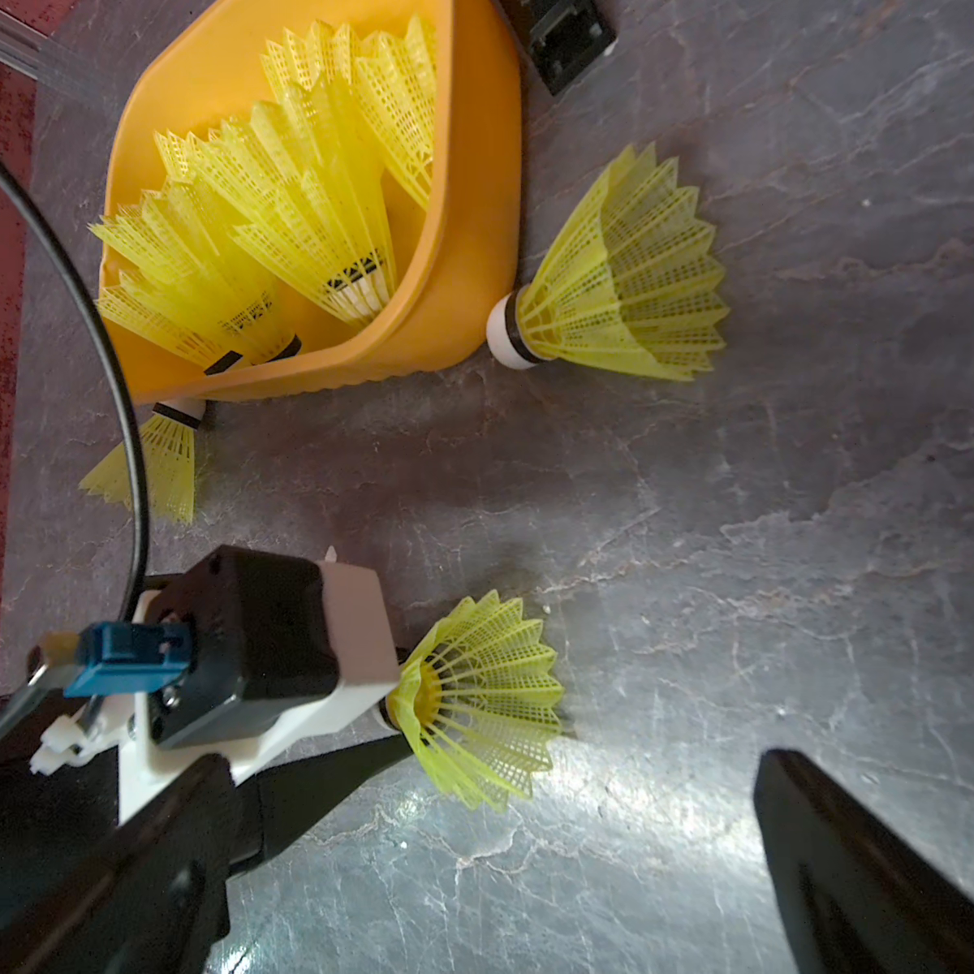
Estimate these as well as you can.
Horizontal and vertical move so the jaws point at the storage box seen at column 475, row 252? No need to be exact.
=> 1cm to the left, then 7cm up
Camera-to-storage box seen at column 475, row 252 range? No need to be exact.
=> 19cm
